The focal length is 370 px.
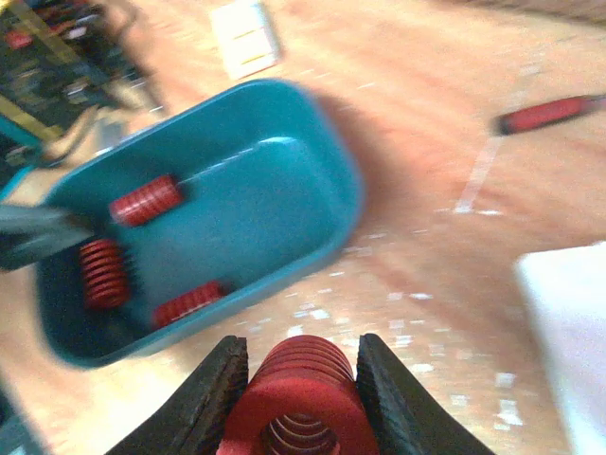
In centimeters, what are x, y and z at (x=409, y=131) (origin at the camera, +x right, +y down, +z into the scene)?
(9.7, -8.3, 32.4)

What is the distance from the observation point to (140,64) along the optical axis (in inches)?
16.98

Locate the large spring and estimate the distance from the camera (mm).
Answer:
[303, 408], 74 mm

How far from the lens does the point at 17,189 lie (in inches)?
15.60

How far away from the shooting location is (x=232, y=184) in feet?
1.109

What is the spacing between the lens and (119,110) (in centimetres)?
40.8

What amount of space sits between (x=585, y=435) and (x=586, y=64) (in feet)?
0.949

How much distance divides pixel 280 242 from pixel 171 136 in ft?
0.415

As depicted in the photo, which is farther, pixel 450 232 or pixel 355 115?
pixel 355 115

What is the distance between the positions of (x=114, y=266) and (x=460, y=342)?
10.86 inches

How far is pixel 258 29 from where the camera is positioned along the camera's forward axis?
1.274 ft

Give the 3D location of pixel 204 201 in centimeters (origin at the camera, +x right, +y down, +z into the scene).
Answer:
(-8.8, -2.2, 33.7)

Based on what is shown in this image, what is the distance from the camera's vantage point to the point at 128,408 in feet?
0.925

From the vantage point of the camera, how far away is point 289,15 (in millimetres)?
412

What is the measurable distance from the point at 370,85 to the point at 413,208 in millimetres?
134

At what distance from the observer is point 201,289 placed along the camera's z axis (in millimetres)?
278

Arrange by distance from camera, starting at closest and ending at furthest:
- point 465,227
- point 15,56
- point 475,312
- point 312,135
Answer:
1. point 475,312
2. point 465,227
3. point 312,135
4. point 15,56

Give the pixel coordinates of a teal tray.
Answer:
(336, 180)

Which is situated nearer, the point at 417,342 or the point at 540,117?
the point at 417,342
